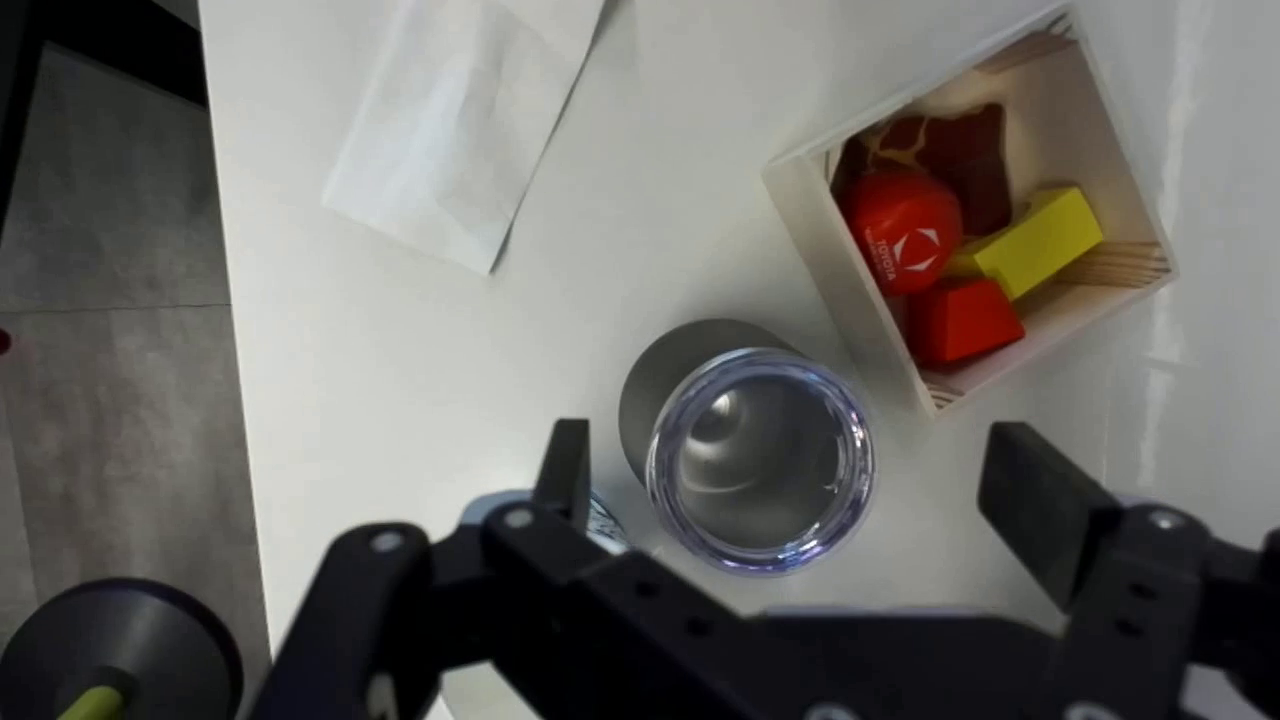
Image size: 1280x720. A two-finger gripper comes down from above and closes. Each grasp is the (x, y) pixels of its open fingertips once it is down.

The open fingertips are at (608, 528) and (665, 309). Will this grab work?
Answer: No

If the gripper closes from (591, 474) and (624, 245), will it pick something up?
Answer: No

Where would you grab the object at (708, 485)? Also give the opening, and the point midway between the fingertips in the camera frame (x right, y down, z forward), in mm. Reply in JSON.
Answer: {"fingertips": [[623, 483], [830, 361]], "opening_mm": 90, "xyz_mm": [31, 22, 275]}

